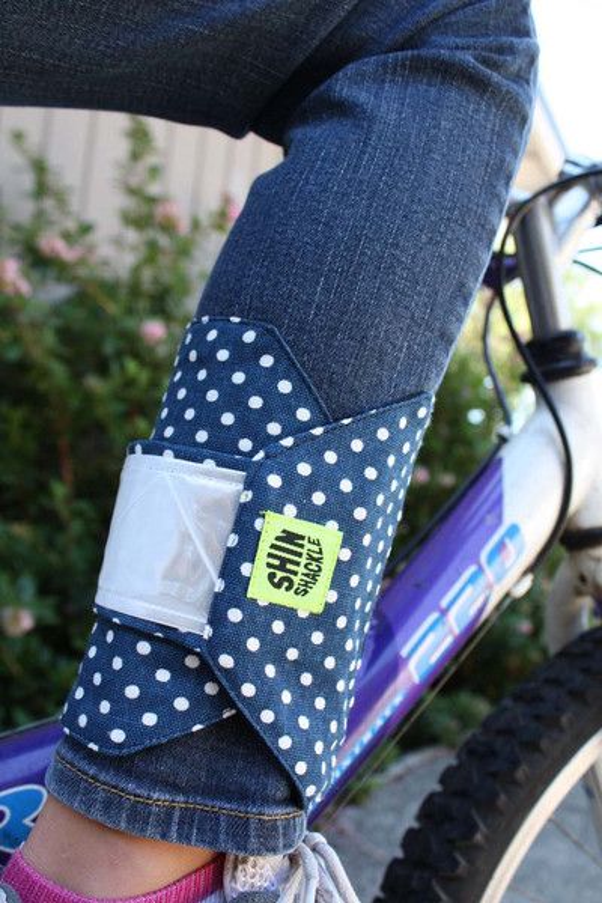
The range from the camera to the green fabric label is 771 millimeters.
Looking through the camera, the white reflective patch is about 778 millimeters away.
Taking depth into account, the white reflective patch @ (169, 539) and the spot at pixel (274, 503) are 57 millimeters apart.
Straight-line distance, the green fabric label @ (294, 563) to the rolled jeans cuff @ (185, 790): 125 millimeters.
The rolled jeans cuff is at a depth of 765 millimeters.
